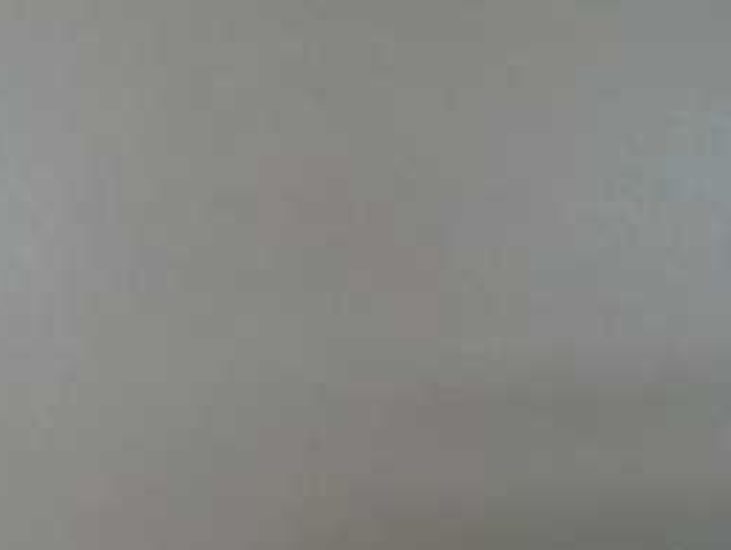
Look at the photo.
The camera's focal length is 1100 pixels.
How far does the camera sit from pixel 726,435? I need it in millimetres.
647 millimetres
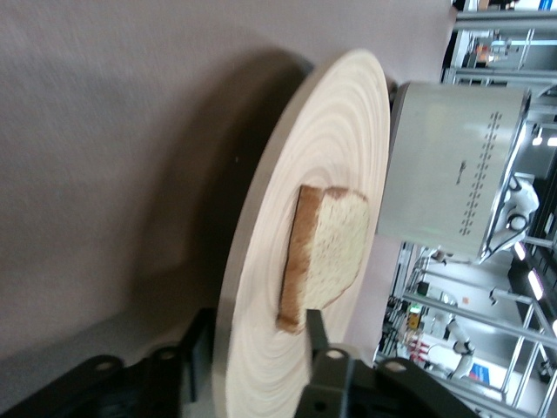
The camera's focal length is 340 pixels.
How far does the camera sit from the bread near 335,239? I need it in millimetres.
265 millimetres
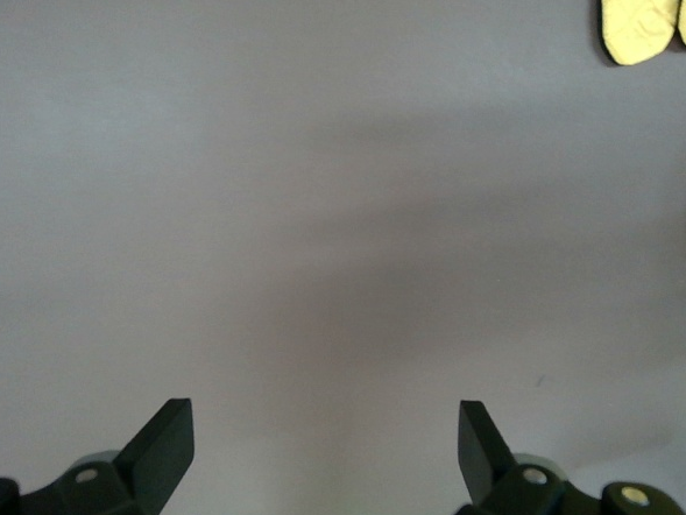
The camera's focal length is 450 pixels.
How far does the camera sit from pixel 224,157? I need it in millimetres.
480 millimetres
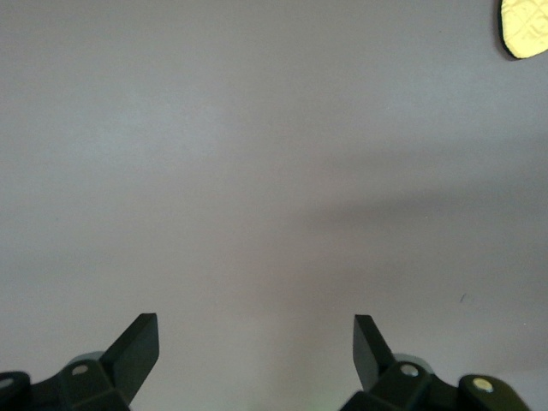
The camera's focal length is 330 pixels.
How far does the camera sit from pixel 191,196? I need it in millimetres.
572 millimetres
